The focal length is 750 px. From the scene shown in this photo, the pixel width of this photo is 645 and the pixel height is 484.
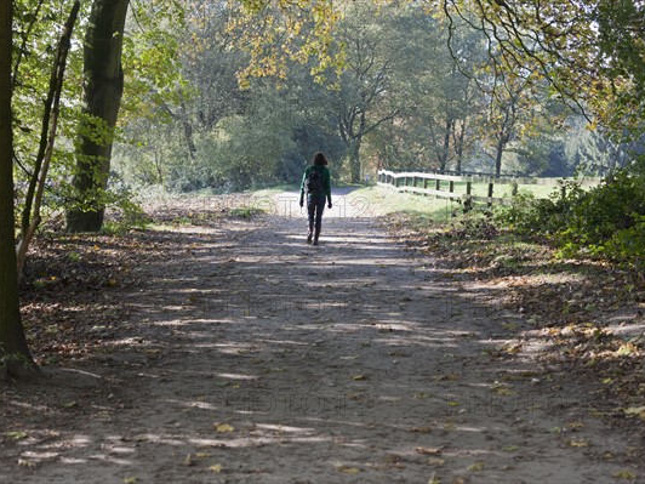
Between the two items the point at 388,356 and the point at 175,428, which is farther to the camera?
the point at 388,356

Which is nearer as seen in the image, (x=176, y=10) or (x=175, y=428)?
(x=175, y=428)

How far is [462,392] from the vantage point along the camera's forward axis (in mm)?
6270

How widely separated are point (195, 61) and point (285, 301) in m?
38.5

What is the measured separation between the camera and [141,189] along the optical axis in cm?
3638

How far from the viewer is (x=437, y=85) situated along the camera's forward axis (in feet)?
192

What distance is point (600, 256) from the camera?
460 inches

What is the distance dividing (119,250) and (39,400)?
9.67 meters

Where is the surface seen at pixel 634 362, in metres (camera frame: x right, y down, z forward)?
(2.78, 1.07, 6.69)

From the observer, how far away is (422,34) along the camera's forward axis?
57.1 m

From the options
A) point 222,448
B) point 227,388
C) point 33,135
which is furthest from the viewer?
point 33,135

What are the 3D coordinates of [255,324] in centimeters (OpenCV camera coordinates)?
(-80, 98, 891)

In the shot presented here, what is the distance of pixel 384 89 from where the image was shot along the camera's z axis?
6034 centimetres

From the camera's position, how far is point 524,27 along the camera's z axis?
585 inches

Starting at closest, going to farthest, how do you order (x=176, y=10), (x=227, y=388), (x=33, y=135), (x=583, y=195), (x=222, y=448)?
(x=222, y=448)
(x=227, y=388)
(x=33, y=135)
(x=583, y=195)
(x=176, y=10)

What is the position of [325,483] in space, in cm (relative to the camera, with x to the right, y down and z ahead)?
(2, 140, 436)

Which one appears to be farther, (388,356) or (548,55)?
(548,55)

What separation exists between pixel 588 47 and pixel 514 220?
4.93 m

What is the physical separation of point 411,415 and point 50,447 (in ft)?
8.49

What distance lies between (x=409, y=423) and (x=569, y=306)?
4.34 meters

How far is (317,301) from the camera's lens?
10.2m

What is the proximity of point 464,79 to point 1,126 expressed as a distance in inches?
2279

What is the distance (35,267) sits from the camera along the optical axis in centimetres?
1207
